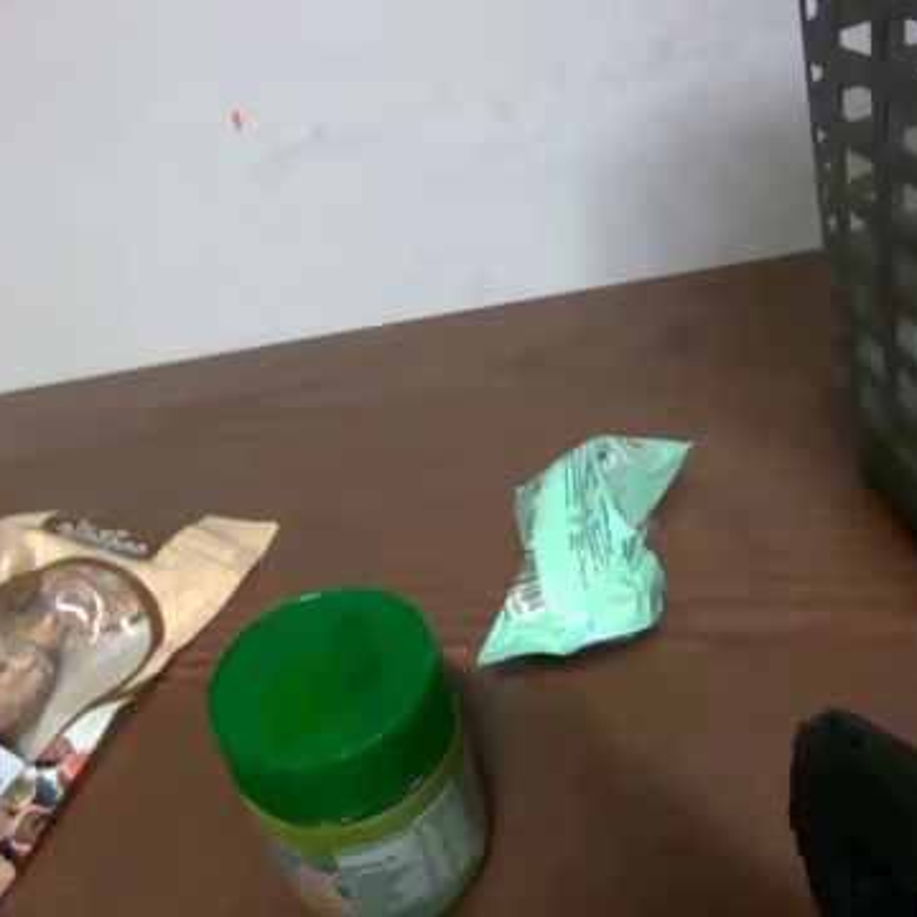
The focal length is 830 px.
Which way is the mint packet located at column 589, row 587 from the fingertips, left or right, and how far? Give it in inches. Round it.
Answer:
3 in right.
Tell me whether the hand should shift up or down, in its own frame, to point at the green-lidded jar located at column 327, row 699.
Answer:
Down.
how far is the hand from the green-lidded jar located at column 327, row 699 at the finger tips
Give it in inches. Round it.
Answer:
~5 in.
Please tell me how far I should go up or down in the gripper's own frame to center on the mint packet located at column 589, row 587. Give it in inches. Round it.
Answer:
4 in down.
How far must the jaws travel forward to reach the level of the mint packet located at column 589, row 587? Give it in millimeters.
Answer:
~173 mm.
